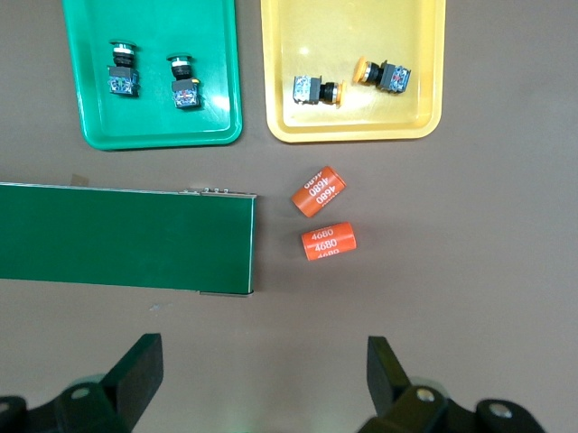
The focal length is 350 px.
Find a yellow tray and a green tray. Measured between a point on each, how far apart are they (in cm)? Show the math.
Yellow tray: at (352, 127), depth ≈ 55.3 cm
Green tray: at (154, 127), depth ≈ 56.3 cm
Difference across the image ≈ 31.8 cm
Depth difference = 56.3 - 55.3 = 1.0 cm
Straight-line distance = √(difference across the image² + depth difference²) = √(31.8² + 1.0²) = 31.8 cm
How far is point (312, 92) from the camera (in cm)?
52.0
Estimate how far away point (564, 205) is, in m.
0.572
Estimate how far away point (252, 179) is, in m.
0.577
